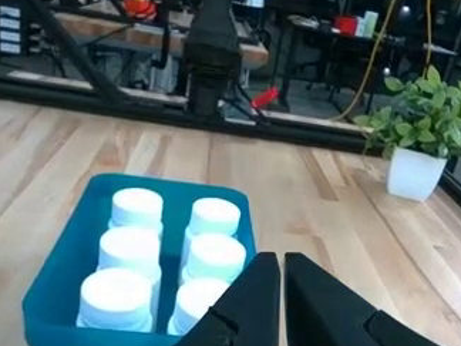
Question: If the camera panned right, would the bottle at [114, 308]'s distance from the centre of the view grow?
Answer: Yes.

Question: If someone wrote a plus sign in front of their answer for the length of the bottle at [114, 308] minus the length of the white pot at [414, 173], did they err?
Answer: Yes.

